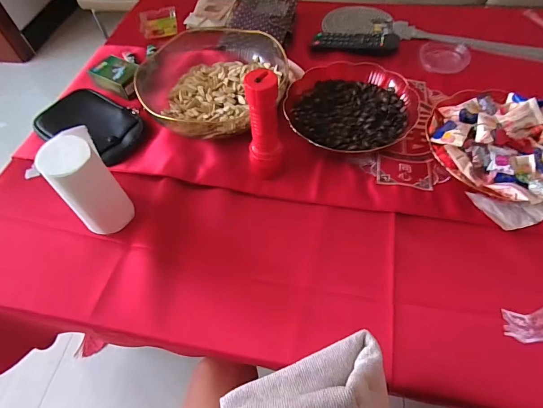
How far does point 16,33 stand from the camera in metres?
1.196

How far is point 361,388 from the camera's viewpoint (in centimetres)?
28.7

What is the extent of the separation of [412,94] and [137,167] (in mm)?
435

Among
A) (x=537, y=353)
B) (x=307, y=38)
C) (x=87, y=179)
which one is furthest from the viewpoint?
(x=307, y=38)

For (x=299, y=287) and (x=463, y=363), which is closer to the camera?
(x=463, y=363)

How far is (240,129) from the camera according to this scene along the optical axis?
0.517 metres

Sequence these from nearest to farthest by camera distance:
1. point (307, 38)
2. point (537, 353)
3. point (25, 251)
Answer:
point (537, 353) < point (25, 251) < point (307, 38)

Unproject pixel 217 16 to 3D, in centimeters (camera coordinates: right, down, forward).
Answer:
(-11.2, -39.2, 71.6)

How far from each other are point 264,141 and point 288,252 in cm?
15.1

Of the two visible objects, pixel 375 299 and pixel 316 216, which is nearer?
pixel 375 299

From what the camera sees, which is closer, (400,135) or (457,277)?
(457,277)

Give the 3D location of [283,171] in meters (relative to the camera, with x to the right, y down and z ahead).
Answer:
(0.018, -0.049, 0.513)

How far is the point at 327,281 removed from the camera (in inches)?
16.89

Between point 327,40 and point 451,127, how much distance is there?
0.992 ft

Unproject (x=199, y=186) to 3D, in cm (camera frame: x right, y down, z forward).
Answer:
(-10.7, -2.6, 50.4)

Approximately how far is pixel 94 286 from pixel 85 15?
1.213 metres

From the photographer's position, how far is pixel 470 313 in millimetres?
376

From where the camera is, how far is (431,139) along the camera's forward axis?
473 mm

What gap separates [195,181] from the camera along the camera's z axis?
1.666 feet

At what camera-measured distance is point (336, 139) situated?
512 mm

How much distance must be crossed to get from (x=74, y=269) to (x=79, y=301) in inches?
1.78

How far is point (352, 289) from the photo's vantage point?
420mm

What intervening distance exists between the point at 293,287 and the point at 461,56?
0.498 m
